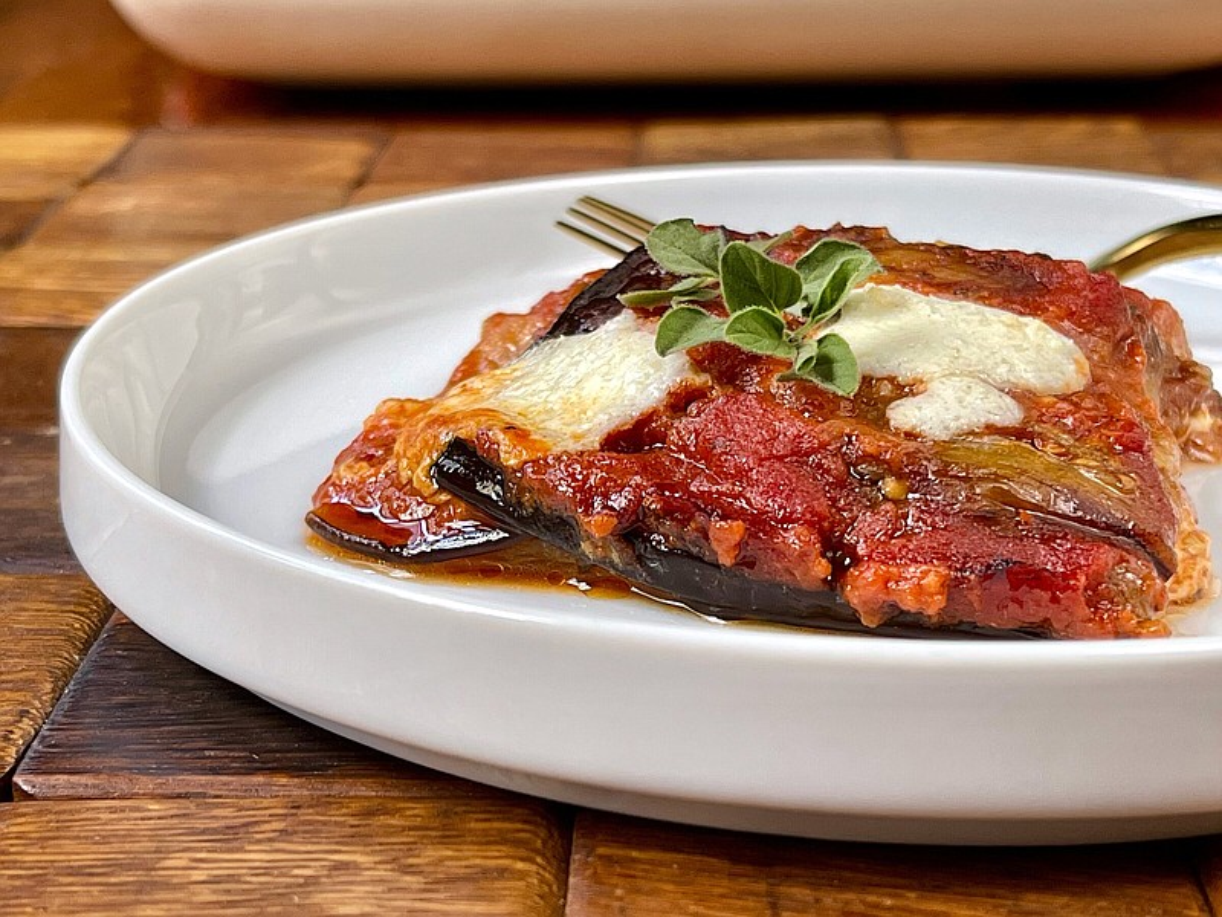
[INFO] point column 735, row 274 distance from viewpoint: 16 in
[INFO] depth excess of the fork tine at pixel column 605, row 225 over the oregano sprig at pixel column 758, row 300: 4 in
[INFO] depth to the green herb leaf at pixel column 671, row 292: 16 in
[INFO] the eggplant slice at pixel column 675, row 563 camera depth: 15 in
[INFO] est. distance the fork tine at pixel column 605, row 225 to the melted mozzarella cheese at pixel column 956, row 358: 5 in
